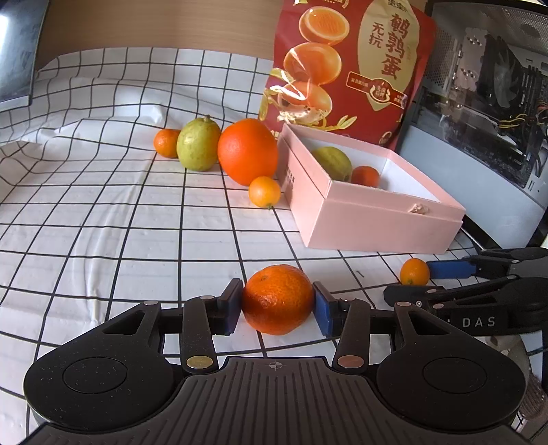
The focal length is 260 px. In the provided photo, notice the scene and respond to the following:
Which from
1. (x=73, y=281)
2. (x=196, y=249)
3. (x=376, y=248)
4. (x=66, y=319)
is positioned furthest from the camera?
(x=376, y=248)

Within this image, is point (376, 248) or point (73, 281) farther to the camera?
point (376, 248)

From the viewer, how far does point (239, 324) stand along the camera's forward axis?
0.15 meters

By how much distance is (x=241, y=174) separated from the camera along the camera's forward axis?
0.28m

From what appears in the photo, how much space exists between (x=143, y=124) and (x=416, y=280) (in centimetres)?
39.3

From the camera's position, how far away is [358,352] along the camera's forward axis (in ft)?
0.21

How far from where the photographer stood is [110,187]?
239mm

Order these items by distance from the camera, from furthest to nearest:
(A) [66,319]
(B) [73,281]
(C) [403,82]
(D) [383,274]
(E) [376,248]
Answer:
(C) [403,82], (E) [376,248], (D) [383,274], (B) [73,281], (A) [66,319]

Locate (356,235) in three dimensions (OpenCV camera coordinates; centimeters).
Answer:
(7.6, 0.8, 23.0)

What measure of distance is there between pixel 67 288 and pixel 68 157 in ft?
0.84

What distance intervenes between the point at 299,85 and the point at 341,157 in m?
0.14

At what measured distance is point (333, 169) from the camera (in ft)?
0.98

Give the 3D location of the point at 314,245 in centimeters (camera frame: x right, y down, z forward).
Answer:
(3.6, 1.8, 23.0)

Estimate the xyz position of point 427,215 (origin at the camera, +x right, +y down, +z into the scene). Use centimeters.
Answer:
(15.9, -1.1, 23.4)

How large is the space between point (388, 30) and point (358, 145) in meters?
0.21

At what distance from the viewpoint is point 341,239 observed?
0.23m

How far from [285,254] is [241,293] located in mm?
94

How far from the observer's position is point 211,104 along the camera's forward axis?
0.39 m

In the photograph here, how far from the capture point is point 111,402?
4.0 centimetres

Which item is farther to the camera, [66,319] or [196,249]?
[196,249]

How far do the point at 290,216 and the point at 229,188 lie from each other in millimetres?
80

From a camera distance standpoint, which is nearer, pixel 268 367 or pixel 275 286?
pixel 268 367

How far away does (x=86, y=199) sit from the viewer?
21.3cm
